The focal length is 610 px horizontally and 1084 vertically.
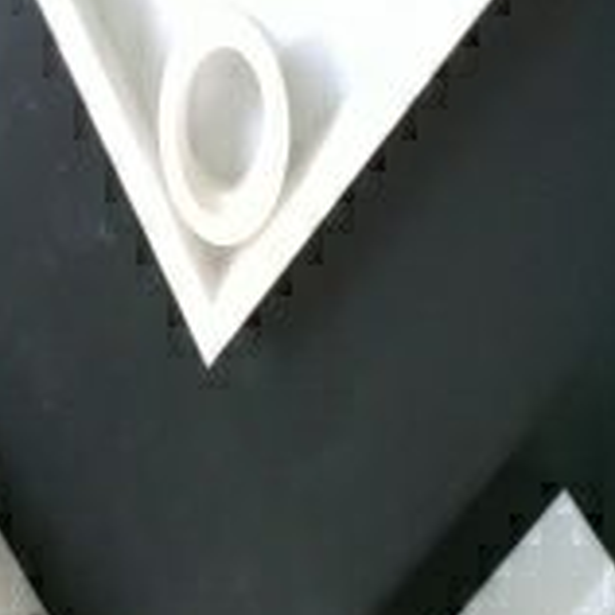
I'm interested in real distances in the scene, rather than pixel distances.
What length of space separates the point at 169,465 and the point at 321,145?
82 millimetres

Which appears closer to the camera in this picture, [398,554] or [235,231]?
[235,231]

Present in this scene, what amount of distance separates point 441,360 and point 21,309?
5.59 inches

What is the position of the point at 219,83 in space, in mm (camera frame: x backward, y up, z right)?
(-194, 40, -28)

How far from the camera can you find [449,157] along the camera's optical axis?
205 mm

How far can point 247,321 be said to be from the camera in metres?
0.207

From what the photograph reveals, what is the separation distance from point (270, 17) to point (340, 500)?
96 millimetres

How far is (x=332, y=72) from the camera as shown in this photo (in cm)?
19.7

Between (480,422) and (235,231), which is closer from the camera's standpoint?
(235,231)

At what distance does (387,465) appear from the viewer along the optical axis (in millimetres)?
218

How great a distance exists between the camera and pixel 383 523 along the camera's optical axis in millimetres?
221

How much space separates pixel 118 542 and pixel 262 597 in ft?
0.174

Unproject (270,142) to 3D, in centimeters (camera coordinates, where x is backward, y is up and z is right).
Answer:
(-18.2, 2.7, -1.1)

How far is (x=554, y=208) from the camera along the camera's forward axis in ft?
0.691

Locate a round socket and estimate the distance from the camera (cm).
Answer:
(227,126), 19.7 cm

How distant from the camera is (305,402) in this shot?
212mm

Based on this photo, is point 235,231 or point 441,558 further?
point 441,558

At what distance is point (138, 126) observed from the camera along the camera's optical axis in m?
0.180
